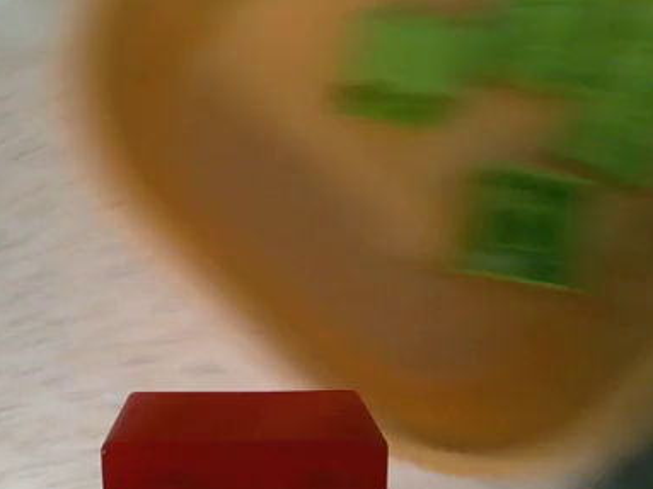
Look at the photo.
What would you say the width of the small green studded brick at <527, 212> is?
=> About 3 cm
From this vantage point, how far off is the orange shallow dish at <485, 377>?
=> About 21 cm
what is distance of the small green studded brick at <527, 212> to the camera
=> About 19 cm
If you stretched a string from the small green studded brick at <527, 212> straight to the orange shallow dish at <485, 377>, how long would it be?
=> About 5 cm
